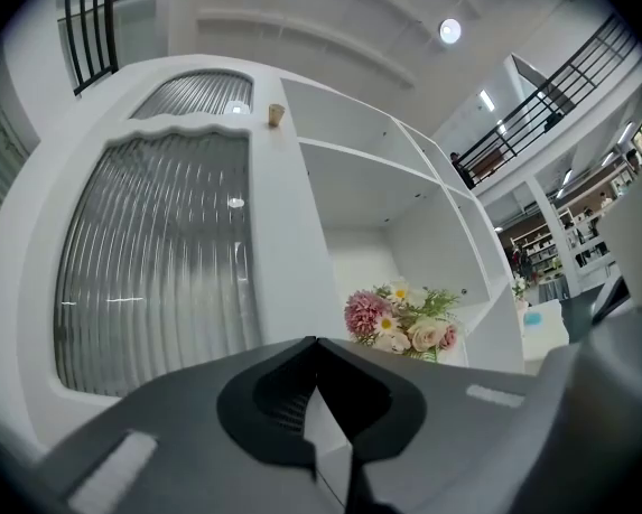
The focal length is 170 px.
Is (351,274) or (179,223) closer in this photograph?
(179,223)

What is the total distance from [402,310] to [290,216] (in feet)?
0.567

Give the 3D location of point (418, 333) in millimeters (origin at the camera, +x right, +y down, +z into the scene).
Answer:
(116, 90, 175)

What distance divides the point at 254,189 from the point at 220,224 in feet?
0.133

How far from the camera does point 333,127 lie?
466mm

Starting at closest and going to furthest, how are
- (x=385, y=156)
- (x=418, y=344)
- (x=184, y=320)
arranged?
(x=184, y=320) → (x=418, y=344) → (x=385, y=156)

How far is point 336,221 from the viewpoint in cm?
43.1

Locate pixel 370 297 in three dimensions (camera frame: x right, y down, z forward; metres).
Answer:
(0.067, 0.055, 0.222)

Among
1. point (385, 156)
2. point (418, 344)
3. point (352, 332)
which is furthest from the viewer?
point (385, 156)

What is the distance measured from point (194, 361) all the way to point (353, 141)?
686 mm

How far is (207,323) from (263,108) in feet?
0.872

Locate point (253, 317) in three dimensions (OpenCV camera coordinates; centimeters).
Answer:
(-4.3, 3.8, 9.9)

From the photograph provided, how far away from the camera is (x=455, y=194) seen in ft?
1.369

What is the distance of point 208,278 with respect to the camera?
0.100m

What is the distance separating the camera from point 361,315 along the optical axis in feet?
0.708

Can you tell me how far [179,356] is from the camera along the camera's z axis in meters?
0.080

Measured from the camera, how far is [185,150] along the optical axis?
126 millimetres

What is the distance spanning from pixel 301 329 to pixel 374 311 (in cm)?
13.4

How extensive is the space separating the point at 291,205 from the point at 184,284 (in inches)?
3.98

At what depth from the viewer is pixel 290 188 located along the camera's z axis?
0.476ft

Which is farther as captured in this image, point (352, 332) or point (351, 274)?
point (351, 274)

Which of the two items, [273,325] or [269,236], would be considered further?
[269,236]

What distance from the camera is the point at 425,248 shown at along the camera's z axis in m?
0.425
